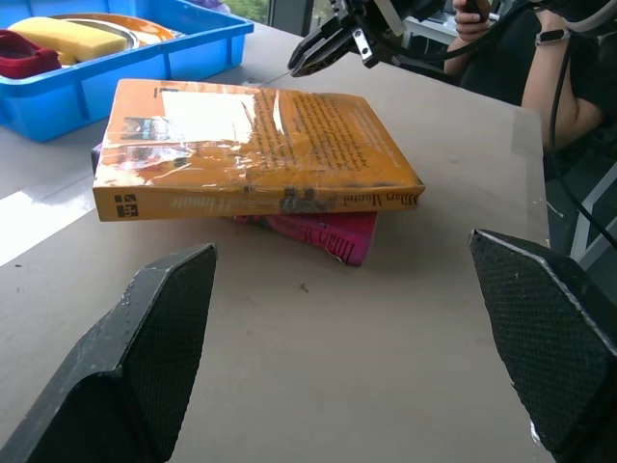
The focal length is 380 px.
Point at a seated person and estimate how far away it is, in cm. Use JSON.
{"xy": [540, 47], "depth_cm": 79.2}
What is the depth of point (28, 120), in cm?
29.0
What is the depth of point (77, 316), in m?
0.19
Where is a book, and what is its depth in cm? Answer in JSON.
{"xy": [251, 149], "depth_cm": 25.2}
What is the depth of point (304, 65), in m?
0.37
